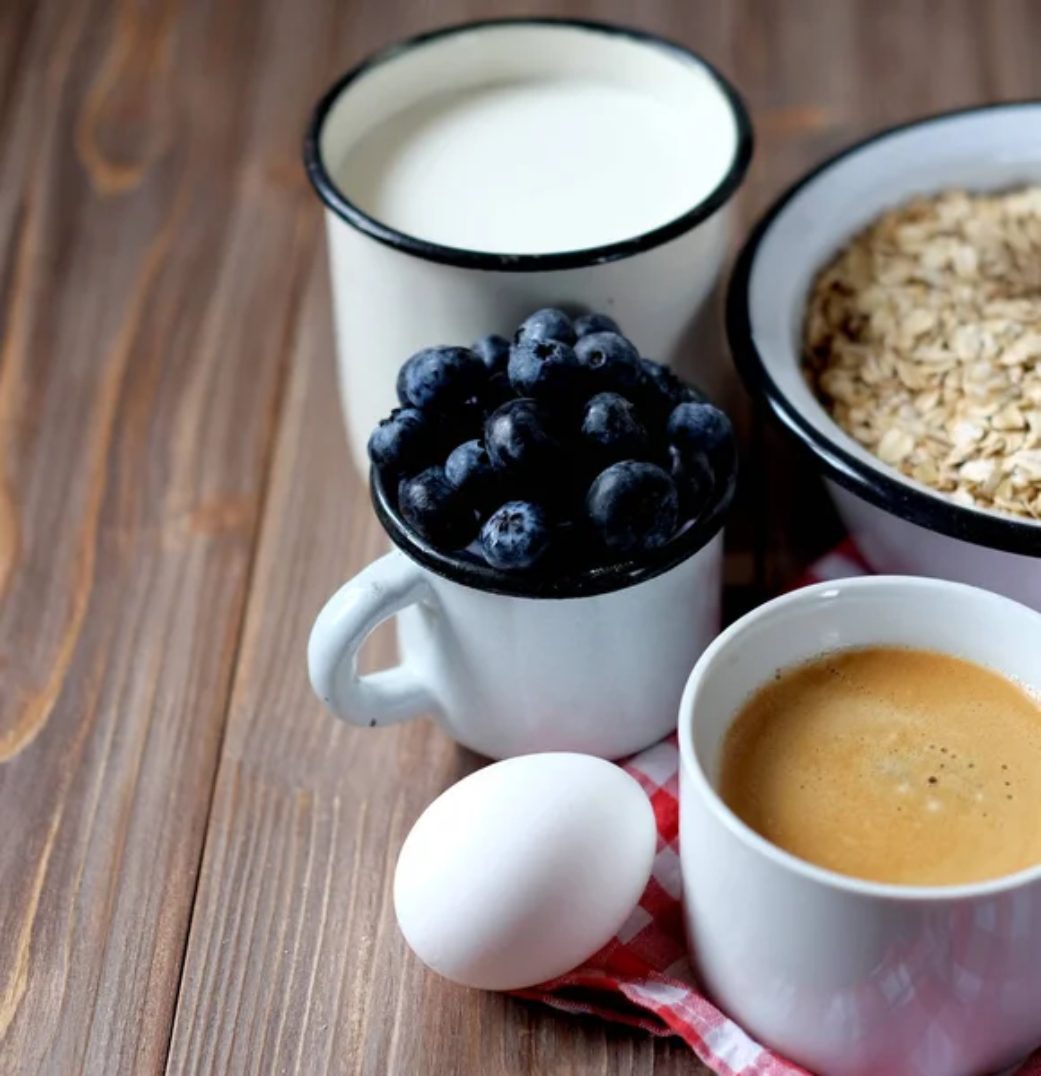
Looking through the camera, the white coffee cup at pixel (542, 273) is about 52.4 centimeters away.
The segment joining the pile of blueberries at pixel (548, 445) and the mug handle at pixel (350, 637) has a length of 5.6 centimeters.
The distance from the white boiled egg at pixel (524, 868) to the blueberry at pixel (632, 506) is 7.2 centimeters.
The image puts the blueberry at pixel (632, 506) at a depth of 47.6 centimeters.
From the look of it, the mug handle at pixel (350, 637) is 49.3 centimeters from the camera.
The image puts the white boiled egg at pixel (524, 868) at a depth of 45.8 centimeters.
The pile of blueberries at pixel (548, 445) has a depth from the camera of 48.1 centimeters.
